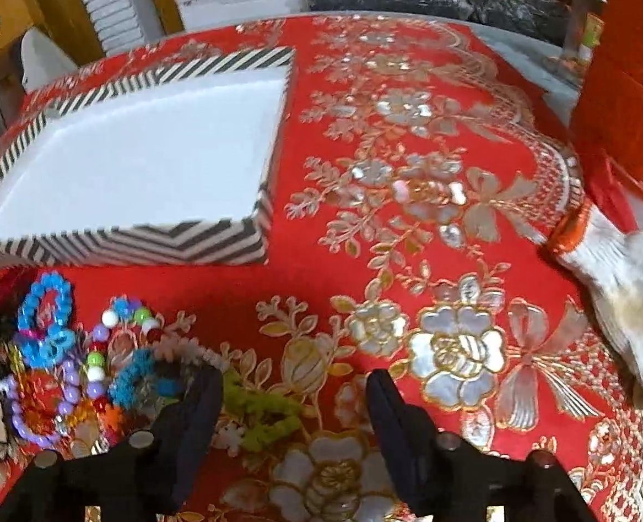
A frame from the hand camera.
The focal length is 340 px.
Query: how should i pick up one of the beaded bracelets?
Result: gently, without tugging or snagging the others
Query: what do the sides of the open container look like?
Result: they have dark and white slanted stripes that meet in a zigzag.
Query: Which one is farther, camera-wise: the red floral tablecloth @ (444, 187) or the empty striped box @ (130, 242)?
Result: Looks like the red floral tablecloth.
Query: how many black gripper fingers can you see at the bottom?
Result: two
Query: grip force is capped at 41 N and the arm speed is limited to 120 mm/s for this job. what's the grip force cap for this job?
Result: 41 N
Query: What is the distance between the red floral tablecloth @ (444, 187) and the surface at (91, 420), measured point to point? Use millimeters.
Result: Looks like 244 mm.
Query: Say how much deeper the surface at (339, 167) sits than the surface at (199, 246). Use millimeters.
Result: About 57 mm further away.
